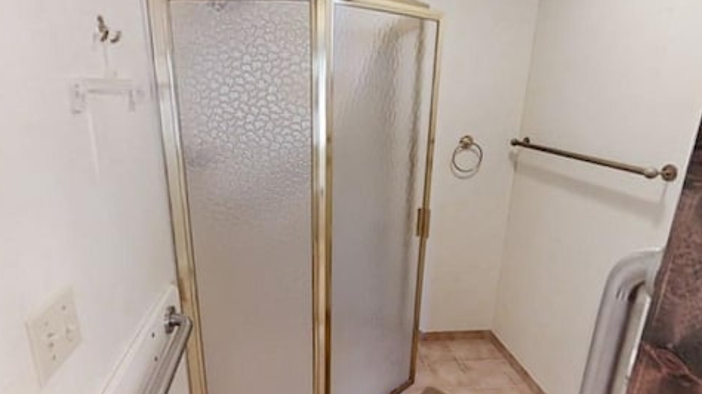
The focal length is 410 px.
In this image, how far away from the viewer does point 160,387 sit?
35.6 inches

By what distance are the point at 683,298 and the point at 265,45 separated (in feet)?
3.60

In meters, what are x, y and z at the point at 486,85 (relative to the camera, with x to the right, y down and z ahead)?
(0.70, -0.58, 2.22)

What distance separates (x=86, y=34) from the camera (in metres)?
0.75

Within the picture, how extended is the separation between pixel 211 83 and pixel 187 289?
0.68 metres

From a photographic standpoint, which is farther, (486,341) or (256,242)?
(486,341)

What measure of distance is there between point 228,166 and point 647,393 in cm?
111

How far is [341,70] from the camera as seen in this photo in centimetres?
131

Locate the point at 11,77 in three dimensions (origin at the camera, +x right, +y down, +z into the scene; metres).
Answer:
(-0.48, -0.17, 0.53)

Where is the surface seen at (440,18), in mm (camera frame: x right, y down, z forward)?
(354, -722, 1700)

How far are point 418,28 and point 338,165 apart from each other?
2.22 ft

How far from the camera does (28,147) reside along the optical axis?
0.57 m

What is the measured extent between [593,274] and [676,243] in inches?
60.0

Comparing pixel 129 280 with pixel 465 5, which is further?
pixel 465 5

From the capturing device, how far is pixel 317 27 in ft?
3.89

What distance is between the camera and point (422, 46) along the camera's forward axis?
1677 millimetres

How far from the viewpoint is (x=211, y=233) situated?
1.31 metres

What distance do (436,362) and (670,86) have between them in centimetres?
173

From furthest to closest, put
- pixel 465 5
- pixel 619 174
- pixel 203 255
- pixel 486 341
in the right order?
pixel 486 341 > pixel 465 5 > pixel 619 174 > pixel 203 255

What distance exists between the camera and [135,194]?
3.20 feet

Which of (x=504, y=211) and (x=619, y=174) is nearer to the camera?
(x=619, y=174)

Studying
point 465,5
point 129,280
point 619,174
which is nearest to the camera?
point 129,280

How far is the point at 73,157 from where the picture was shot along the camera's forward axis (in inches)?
27.0
